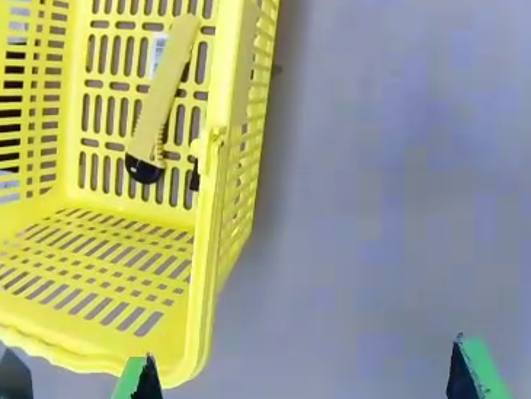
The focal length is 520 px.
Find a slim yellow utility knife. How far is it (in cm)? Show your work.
Position in the image: (159, 104)
Endpoints: (139, 181), (181, 16)
Size in the image = √((181 - 139)² + (181 - 16)²) = 170 px
Real size ≈ 14.4 cm
Depth = focal length · real size / size in the image = 520 · 14.4 / 170 = 44.0 cm
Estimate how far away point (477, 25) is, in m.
0.366
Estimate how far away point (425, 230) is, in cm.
41.0
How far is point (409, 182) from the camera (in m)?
0.405
